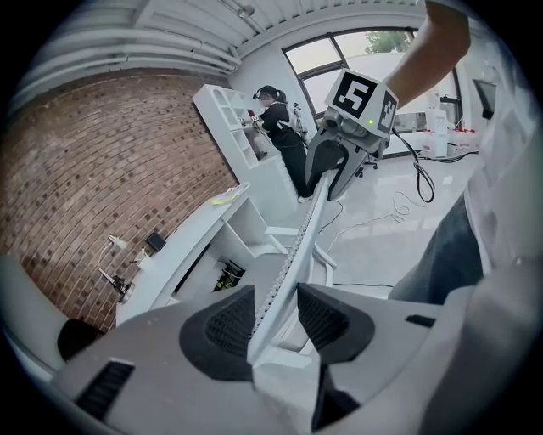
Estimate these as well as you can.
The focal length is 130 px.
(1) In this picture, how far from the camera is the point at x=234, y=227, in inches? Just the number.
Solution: 51.2
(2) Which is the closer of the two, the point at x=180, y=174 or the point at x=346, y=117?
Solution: point at x=346, y=117
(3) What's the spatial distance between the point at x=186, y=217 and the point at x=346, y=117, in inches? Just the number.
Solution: 51.1
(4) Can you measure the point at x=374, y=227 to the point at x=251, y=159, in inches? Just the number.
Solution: 63.2
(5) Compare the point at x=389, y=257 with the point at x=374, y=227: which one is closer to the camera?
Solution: point at x=389, y=257
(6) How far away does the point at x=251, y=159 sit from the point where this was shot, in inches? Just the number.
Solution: 62.7
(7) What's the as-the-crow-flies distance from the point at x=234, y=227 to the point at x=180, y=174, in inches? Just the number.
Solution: 29.6
